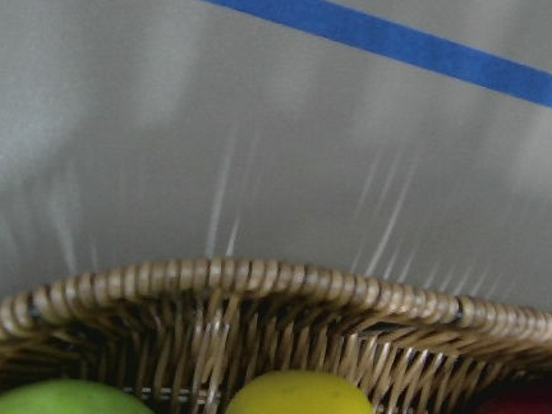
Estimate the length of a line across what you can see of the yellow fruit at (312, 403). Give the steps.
Real span ≈ 3.7 cm
Edges: (230, 403), (369, 403)
Span in pixels = 369 - 230 = 139 px
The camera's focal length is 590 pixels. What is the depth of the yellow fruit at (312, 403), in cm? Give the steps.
Depth = focal length * real span / span in pixels = 590 * 3.7 / 139 = 15.7 cm
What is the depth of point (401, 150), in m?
0.18
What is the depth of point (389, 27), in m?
0.17
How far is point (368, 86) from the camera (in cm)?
17.2
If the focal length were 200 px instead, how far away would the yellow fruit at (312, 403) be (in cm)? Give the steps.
Depth = focal length * real span / span in pixels = 200 * 3.7 / 139 = 5.3 cm
